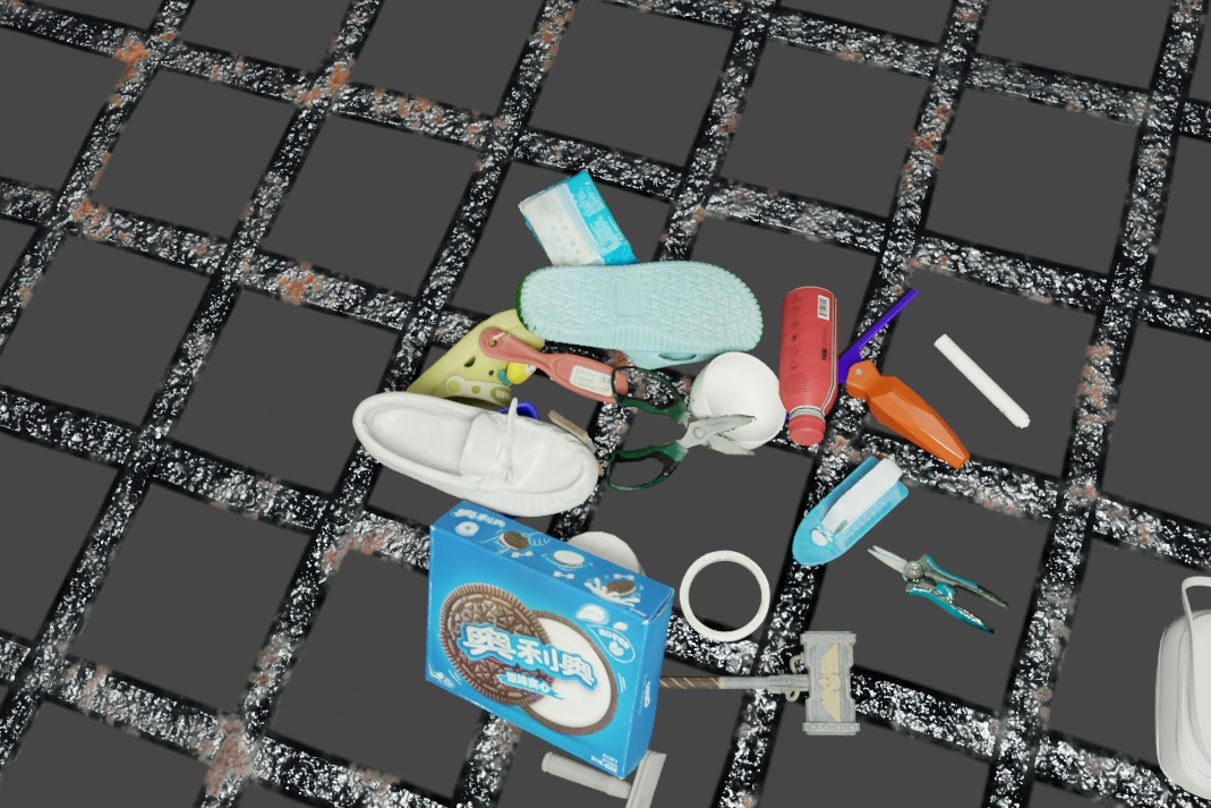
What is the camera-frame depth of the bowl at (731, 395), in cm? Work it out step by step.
Opposite edges: (700, 371), (784, 425)
True span parallel to the image plane: about 10.7 cm
Span in pixels = sqrt((784 - 700)^2 + (425 - 371)^2) = 100 px
Focal length: about 1040 px
Distance from the camera = focal length * true span / span in pixels = 1040 * 10.7 / 100 = 111.3 cm
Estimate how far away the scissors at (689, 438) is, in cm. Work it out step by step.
Opposite edges: (611, 453), (750, 453)
True span parallel to the image plane: about 14.5 cm
Span in pixels = 750 - 611 = 139 px
Distance from the camera = focal length * true span / span in pixels = 1040 * 14.5 / 139 = 108.5 cm
